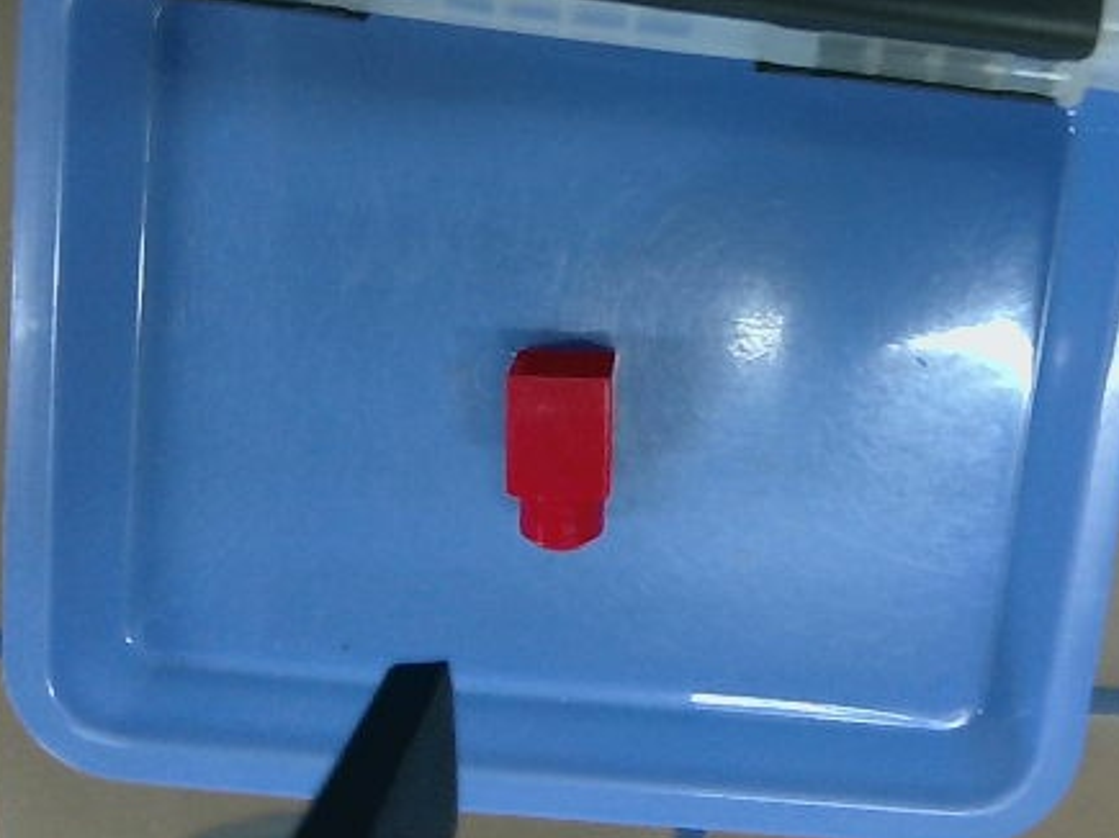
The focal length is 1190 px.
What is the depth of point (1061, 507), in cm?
37.8
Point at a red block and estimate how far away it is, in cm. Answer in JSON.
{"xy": [559, 386], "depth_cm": 35.0}
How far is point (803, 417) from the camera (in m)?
0.387
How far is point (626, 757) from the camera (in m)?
0.383
